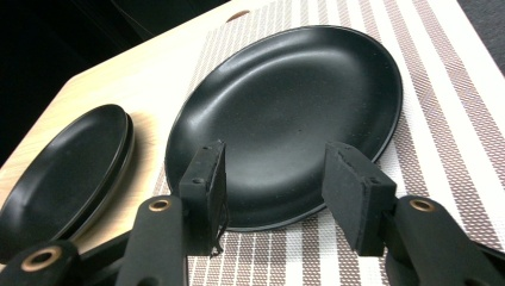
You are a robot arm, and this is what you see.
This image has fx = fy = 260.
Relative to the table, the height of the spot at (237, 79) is 16 mm.
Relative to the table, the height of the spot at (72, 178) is 17 mm.
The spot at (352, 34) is 29 mm above the table.
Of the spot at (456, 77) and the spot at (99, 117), the spot at (99, 117) is higher.
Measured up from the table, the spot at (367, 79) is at 17 mm.
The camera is 175 mm above the table.
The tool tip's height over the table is 88 mm.
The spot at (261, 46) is 28 mm above the table.
